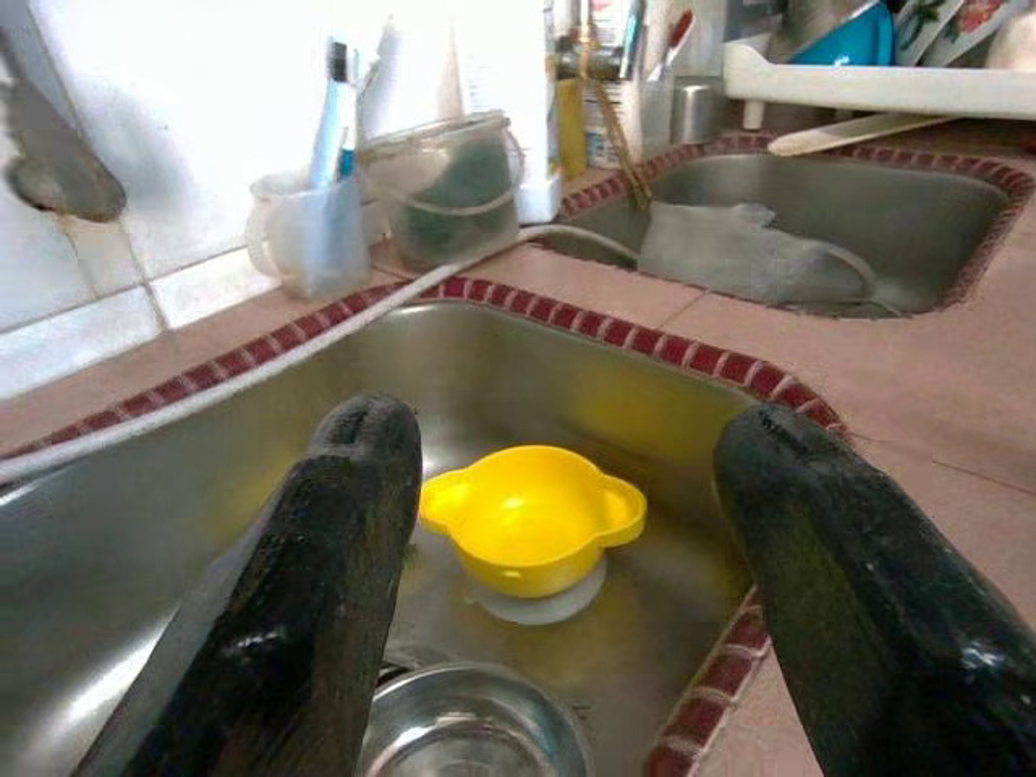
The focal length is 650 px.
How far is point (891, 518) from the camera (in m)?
0.069
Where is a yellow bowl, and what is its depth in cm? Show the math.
Pixel: (531, 513)
Opposite edges: (463, 562), (593, 463)
Span in the image = √((593 - 463)² + (562 - 463)²) = 163 px
True span ≈ 10.5 cm
Depth = focal length × true span / span in the image = 650 × 10.5 / 163 = 41.9 cm
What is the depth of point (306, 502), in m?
0.070
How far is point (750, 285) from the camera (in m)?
0.517
